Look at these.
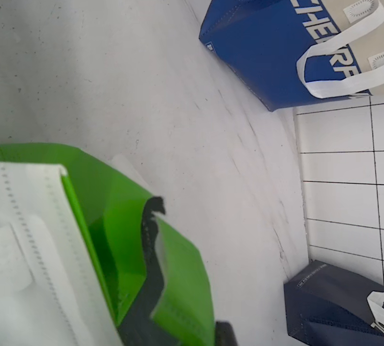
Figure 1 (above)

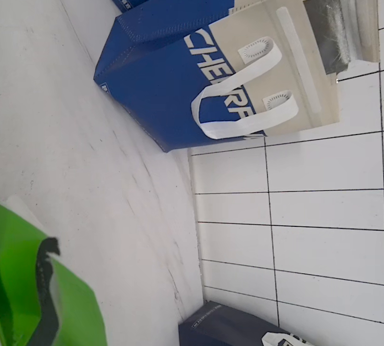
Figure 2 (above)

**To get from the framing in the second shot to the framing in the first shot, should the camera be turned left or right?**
Left.

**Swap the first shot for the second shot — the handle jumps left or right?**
Left.

